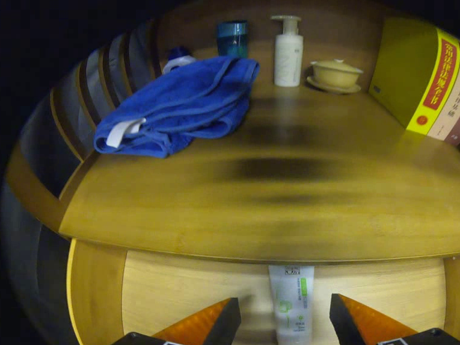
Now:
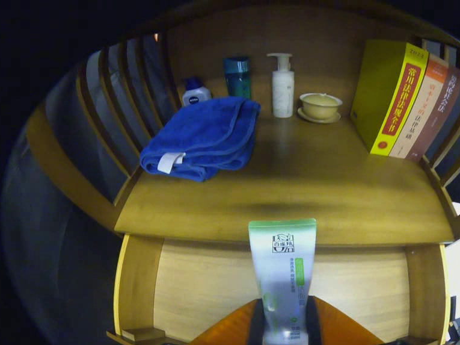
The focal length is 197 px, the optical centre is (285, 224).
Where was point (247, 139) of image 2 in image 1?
[237, 97]
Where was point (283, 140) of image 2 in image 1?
[288, 110]
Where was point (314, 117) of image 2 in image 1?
[329, 85]
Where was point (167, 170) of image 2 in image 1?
[116, 143]
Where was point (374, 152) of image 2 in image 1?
[411, 128]
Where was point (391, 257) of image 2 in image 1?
[426, 265]
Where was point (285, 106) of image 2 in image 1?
[292, 72]
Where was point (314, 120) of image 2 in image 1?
[329, 88]
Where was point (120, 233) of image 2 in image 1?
[67, 237]
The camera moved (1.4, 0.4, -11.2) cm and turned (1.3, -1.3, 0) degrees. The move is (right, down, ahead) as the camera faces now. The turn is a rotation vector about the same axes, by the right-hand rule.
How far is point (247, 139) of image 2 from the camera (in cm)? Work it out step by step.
Match in image 1: (237, 97)
Lens distortion: too large to triangulate
Depth by eye ≈ 26.3 cm
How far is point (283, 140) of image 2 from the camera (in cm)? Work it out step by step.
Match in image 1: (288, 110)
Lens distortion: too large to triangulate
Depth by eye ≈ 32.6 cm
